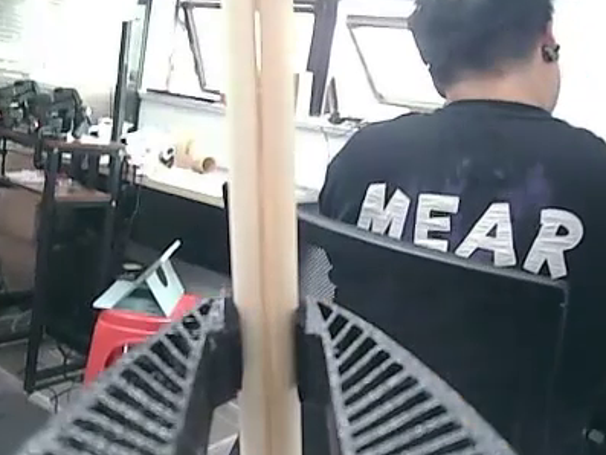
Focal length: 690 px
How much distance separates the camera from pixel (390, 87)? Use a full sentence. The range from the camera to pixel (390, 87) is 186.0 centimetres.
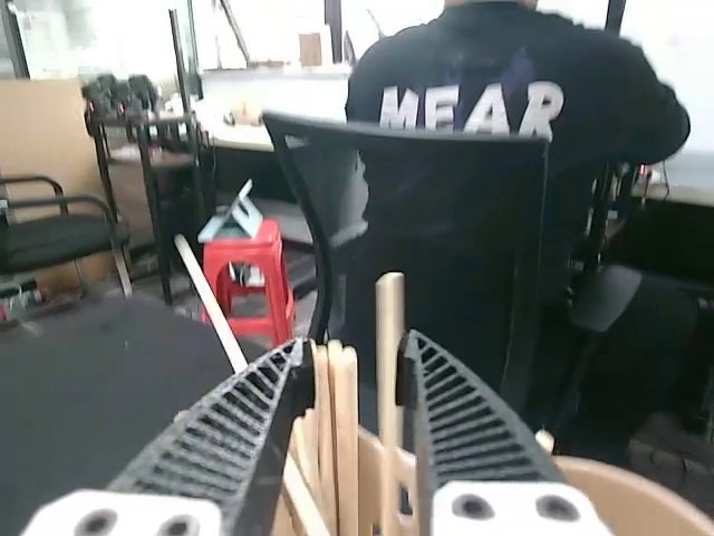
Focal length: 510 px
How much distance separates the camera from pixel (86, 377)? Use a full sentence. The range from the camera to pixel (86, 377) is 51.8 centimetres.
